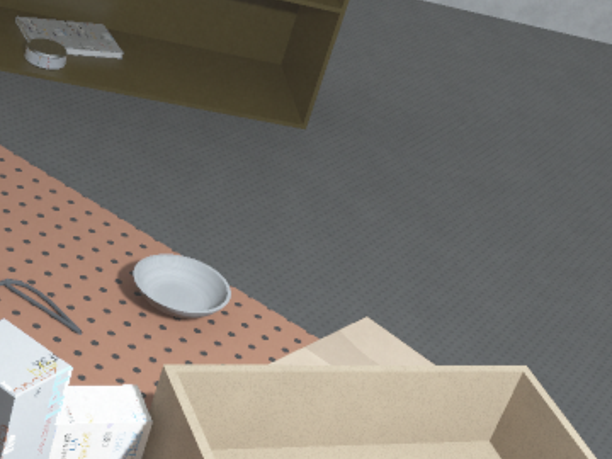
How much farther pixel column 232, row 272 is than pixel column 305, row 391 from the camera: 140 cm.
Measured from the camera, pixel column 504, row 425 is 102 cm away.
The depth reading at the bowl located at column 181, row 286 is 109 cm.
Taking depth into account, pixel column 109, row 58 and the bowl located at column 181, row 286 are 189 cm apart.
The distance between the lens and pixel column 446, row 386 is 98 cm.
